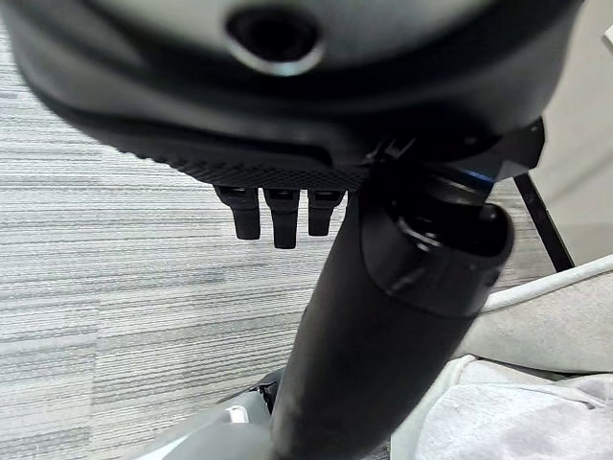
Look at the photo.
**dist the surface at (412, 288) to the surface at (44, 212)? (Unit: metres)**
Estimated: 0.736 m.

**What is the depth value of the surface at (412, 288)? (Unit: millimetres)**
About 69 mm.

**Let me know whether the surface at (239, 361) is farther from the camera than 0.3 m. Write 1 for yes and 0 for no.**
1

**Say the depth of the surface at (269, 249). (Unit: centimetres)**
Approximately 61.1 cm.

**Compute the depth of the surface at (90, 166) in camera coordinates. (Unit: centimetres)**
Roughly 60.2 cm.

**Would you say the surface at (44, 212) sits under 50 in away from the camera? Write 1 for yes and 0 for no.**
1

